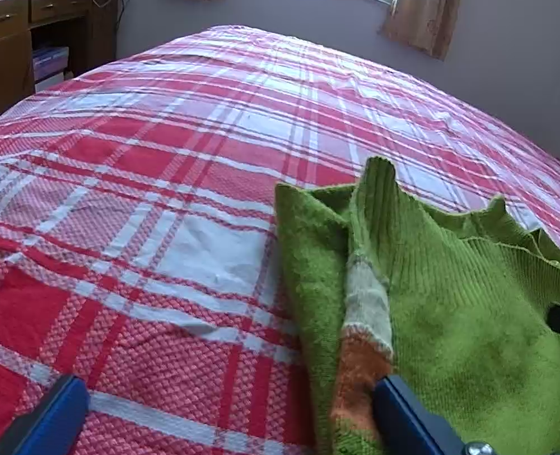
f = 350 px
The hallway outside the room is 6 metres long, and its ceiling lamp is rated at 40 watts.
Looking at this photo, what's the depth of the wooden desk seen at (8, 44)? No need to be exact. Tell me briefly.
Maybe 882 millimeters.
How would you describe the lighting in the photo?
The scene is lit by soft, fairly dim indoor light, with the background wall in shadow.
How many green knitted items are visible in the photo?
One
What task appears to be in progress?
Handling or folding a garment
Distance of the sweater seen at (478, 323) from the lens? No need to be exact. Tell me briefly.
Depth: 153 millimeters.
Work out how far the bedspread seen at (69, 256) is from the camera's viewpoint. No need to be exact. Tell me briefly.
Roughly 127 millimeters from the viewpoint.
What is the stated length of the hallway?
6 metres
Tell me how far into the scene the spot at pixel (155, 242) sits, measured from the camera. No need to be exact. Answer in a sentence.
The depth is 149 millimeters.
